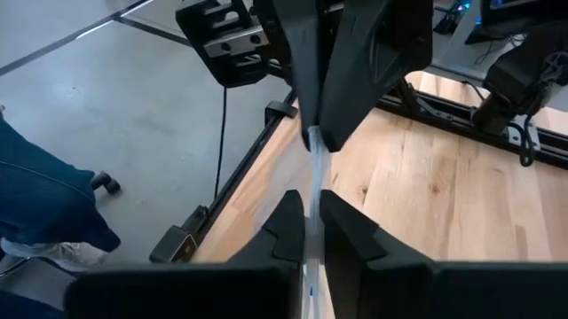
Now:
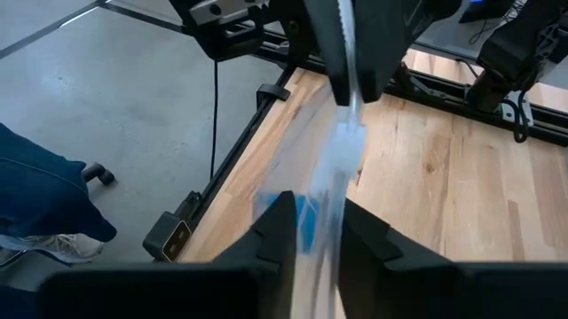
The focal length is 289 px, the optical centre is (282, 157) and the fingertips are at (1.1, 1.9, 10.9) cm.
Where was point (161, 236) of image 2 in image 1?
[168, 249]
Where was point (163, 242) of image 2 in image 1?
[170, 255]
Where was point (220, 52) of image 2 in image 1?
[229, 80]
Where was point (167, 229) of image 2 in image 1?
[174, 242]
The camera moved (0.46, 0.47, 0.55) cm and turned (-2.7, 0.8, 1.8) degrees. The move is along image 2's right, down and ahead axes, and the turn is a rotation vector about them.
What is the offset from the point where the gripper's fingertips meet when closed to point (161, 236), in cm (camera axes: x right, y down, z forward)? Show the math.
Match in image 1: (168, 249)
Lens distortion: small
With the camera's turn undone = (168, 249) rotated by (2.7, -0.8, -1.8) degrees = (168, 238)
Parallax in x = 168 - 161 = 7 px, too small to triangulate
Estimated depth ≈ 32.4 cm
Right of the camera = (x - centre x) × depth / focal length = (161 - 282) × 32.4 / 289 = -13.6 cm
Down from the camera = (y - centre y) × depth / focal length = (236 - 157) × 32.4 / 289 = 8.9 cm
Offset = (right, down, depth) - fingertips = (-13.6, 8.9, 32.4) - (1.1, 1.9, 10.9) = (-14.7, 7.0, 21.5) cm
Would the fingertips close on that exact spot? no
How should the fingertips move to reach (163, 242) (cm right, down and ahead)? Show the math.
Match in image 1: (170, 255)
Lens distortion: small
With the camera's turn undone = (170, 255) rotated by (2.7, -0.8, -1.8) degrees = (170, 244)
Parallax in x = 170 - 163 = 7 px, too small to triangulate
Estimated depth ≈ 31.9 cm
Right of the camera = (x - centre x) × depth / focal length = (163 - 282) × 31.9 / 289 = -13.1 cm
Down from the camera = (y - centre y) × depth / focal length = (242 - 157) × 31.9 / 289 = 9.4 cm
Offset = (right, down, depth) - fingertips = (-13.1, 9.4, 31.9) - (1.1, 1.9, 10.9) = (-14.2, 7.5, 21.0) cm
Would the fingertips close on that exact spot? no
